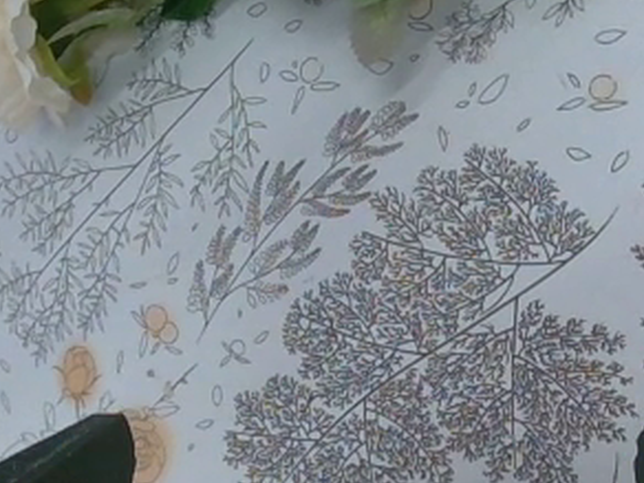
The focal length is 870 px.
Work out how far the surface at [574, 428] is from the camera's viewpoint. About 24.8 cm
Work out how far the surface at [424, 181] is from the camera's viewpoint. About 27.1 cm
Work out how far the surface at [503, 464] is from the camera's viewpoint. About 25.9 cm
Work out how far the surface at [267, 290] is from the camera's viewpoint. About 29.9 cm
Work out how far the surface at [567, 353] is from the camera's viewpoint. About 25.0 cm
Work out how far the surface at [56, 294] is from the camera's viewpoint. About 34.5 cm
